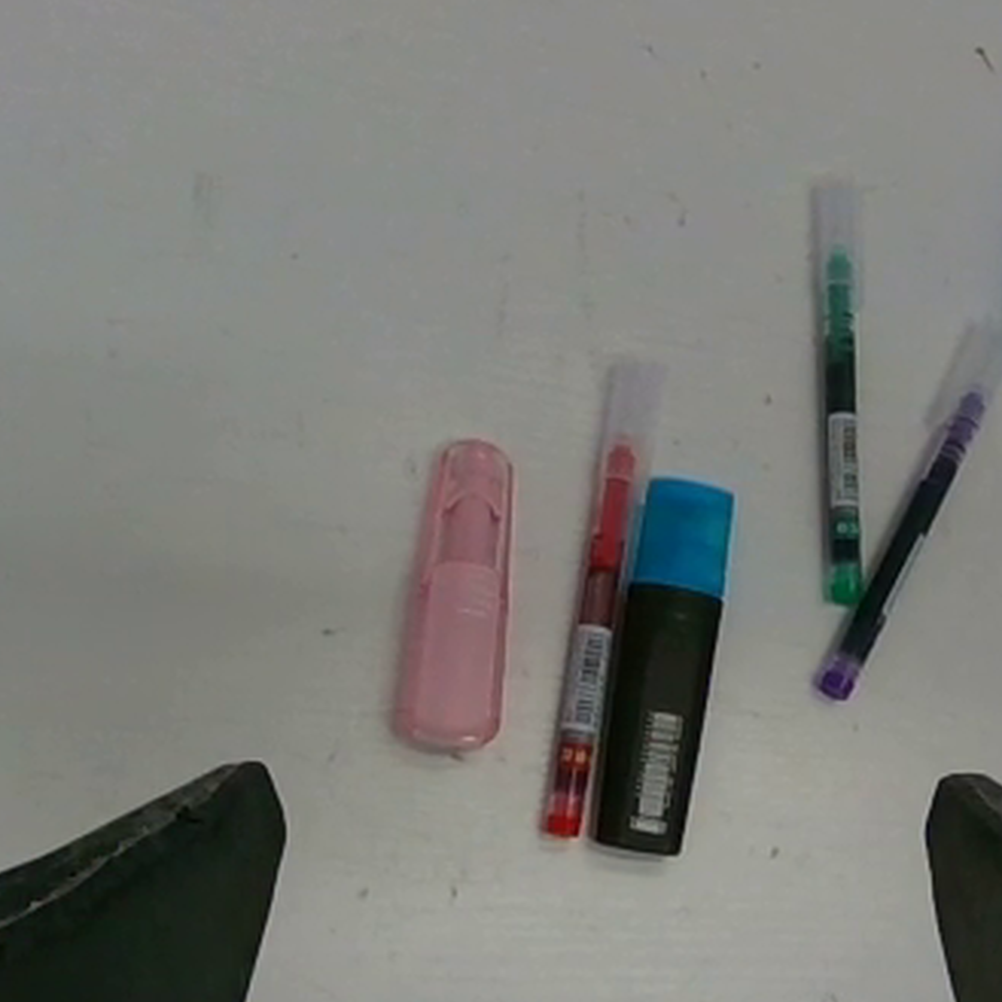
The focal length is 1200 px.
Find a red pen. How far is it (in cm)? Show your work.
Position in the image: (635, 379)
Endpoints: (565, 839), (639, 363)
Size in the image = √((639 - 565)² + (839 - 363)²) = 482 px
Physical size ≈ 14.3 cm
Depth = focal length · physical size / size in the image = 1200 · 14.3 / 482 = 35.6 cm
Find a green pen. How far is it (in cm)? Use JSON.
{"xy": [836, 202], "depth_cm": 39.0}
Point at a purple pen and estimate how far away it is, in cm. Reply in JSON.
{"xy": [985, 348], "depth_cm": 39.5}
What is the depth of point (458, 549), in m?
0.321
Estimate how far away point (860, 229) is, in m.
0.391
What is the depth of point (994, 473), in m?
0.388
